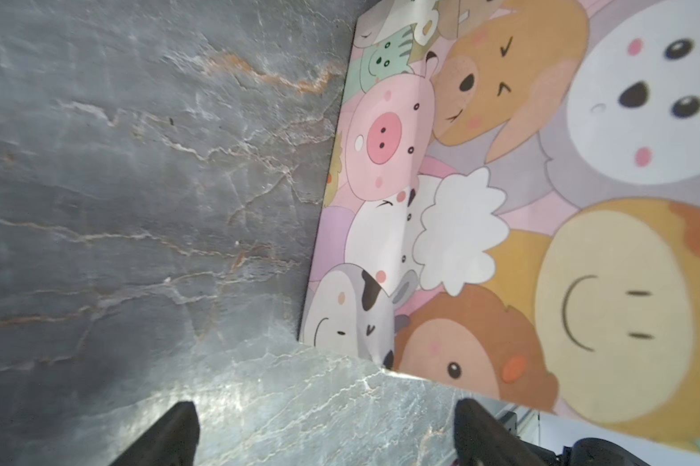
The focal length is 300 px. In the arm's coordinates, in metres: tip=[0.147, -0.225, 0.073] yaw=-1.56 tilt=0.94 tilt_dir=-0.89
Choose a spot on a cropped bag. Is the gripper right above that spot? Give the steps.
Cropped bag: pixel (535, 193)
Spot straight below the gripper: (222, 373)
Offset right in the picture ≈ 0.050 m
Offset up in the picture ≈ 0.067 m
Picture right, in the arm's axes = (cos(yaw), sin(yaw)) = (cos(-1.56), sin(-1.56)) = (0.011, -1.000)
Picture up, in the arm's axes = (-sin(yaw), cos(yaw)) = (1.000, 0.011)
Move = offset right × picture right + offset up × picture up = 0.050 × (0.011, -1.000) + 0.067 × (1.000, 0.011) = (0.068, -0.049) m
Goal = tip + move = (0.147, -0.225) + (0.068, -0.049) = (0.215, -0.274) m
Distance to move = √(0.068² + (-0.049)²) = 0.084 m
Lined up (within 0.02 m)? 0.084 ≥ 0.02, so no
